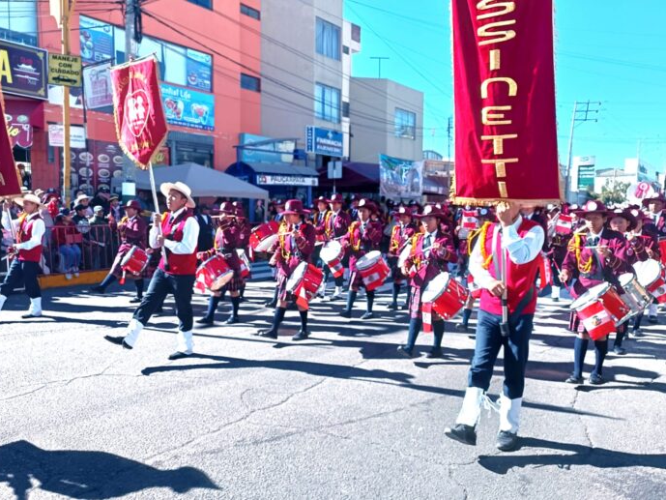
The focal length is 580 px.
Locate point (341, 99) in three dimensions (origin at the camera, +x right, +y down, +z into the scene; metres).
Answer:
(0.50, -8.66, 33.41)

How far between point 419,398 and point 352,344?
7.42ft

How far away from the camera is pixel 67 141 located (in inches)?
577

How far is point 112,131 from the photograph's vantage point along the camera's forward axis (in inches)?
773

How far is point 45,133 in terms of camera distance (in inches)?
693

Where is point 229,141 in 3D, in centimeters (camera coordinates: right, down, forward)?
(-437, -457, 2452)

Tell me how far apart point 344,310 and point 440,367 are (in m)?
3.45

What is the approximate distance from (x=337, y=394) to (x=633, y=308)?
10.5ft

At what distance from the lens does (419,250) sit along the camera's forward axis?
23.4 ft

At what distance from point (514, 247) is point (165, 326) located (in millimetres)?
5807

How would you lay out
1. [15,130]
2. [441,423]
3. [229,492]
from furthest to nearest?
[15,130], [441,423], [229,492]

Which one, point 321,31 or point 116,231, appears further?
point 321,31

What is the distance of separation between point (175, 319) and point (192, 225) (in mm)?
2912

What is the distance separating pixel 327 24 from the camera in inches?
1267

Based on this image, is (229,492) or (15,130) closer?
(229,492)

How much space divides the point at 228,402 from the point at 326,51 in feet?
96.9

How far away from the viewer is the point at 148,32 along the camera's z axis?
2085 centimetres

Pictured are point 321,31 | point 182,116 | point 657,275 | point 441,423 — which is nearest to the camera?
point 441,423

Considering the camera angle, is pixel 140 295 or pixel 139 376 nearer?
pixel 139 376

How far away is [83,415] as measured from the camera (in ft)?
15.8

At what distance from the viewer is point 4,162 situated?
8.56m

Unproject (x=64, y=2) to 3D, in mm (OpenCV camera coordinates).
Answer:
(-6786, -6249, 14622)

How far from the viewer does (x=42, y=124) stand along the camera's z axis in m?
17.3
